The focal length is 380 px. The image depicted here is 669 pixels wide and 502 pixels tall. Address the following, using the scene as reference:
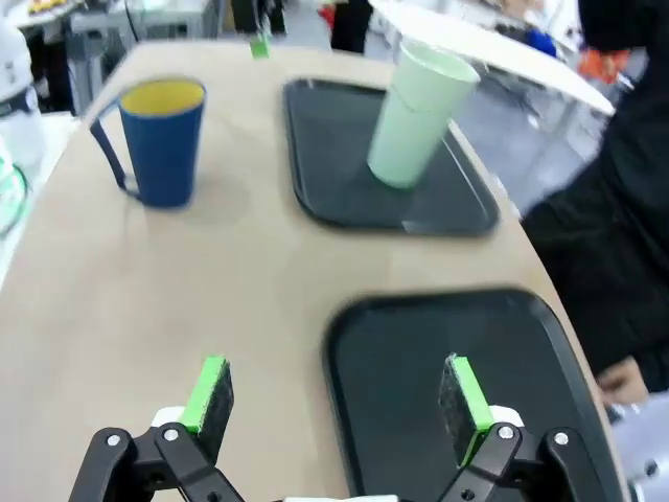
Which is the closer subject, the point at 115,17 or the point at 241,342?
the point at 241,342

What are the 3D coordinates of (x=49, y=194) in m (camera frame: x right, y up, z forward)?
(-0.316, 0.074, 0.329)

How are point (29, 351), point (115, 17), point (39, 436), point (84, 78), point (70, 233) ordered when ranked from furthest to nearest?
1. point (84, 78)
2. point (115, 17)
3. point (70, 233)
4. point (29, 351)
5. point (39, 436)

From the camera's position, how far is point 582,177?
1.624 feet

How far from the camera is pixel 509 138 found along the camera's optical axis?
278.7 centimetres

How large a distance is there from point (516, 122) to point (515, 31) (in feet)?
3.000

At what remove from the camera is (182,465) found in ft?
0.241

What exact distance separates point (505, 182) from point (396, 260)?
88.19 inches

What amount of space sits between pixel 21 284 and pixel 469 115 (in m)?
3.221

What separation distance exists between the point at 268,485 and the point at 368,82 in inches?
25.86

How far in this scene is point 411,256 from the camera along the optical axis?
1.276 feet

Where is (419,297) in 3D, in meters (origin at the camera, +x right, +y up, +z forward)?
(0.077, -0.034, 0.343)

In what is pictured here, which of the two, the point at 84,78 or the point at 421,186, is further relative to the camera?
the point at 84,78

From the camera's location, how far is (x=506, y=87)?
148.75 inches

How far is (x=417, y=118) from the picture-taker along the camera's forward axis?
0.377m

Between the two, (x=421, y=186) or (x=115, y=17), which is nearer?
(x=421, y=186)

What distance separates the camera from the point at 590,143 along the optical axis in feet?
10.319

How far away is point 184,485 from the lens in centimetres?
6.8

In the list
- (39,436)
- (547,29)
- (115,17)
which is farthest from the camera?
(547,29)

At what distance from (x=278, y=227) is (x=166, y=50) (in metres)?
0.518

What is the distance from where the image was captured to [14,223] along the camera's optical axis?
441mm

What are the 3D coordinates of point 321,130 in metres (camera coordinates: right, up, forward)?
(-0.020, 0.180, 0.501)

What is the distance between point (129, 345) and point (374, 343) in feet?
0.660
